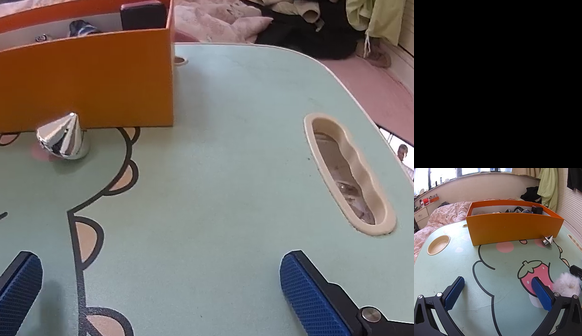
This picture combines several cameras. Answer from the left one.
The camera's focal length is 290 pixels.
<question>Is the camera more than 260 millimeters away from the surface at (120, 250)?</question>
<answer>no</answer>
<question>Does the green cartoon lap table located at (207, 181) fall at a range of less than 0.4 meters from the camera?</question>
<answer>yes</answer>
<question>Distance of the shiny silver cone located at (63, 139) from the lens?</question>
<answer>14.4 centimeters</answer>
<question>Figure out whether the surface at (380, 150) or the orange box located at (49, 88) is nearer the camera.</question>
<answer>the orange box located at (49, 88)</answer>
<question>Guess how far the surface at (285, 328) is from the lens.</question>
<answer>10.0 centimeters</answer>
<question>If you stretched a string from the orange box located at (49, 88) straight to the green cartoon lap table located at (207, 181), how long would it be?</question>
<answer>11.2 centimeters</answer>
